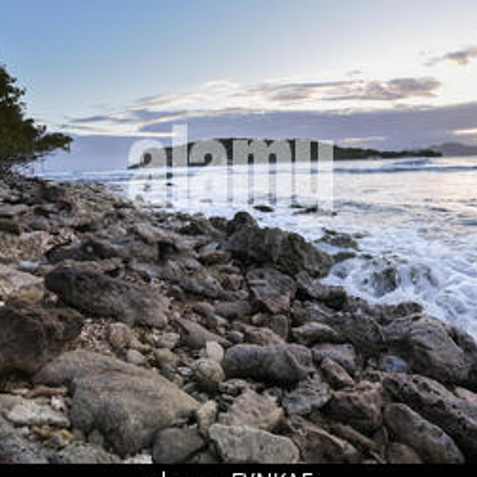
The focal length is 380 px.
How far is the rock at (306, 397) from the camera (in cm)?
298.0
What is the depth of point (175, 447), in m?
2.115
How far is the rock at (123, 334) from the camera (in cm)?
328.2
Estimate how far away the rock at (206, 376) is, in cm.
295.9
